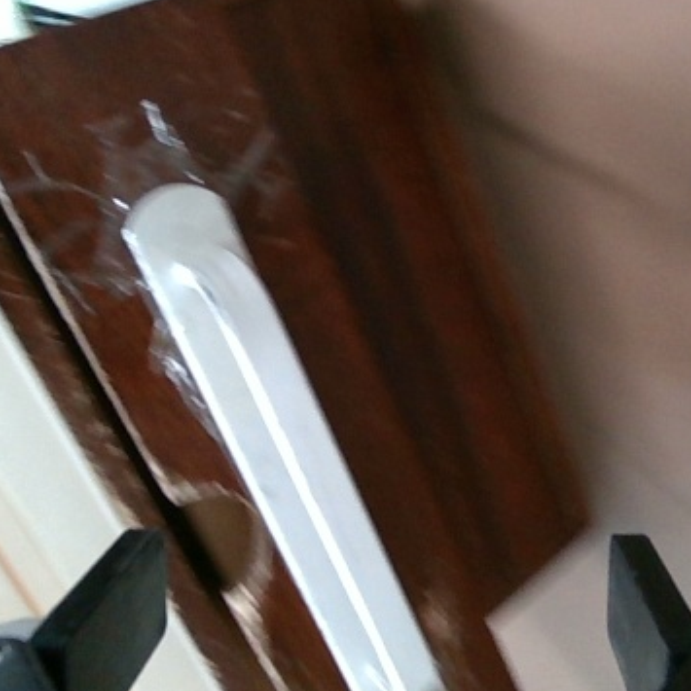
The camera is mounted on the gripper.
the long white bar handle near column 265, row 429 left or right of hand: left
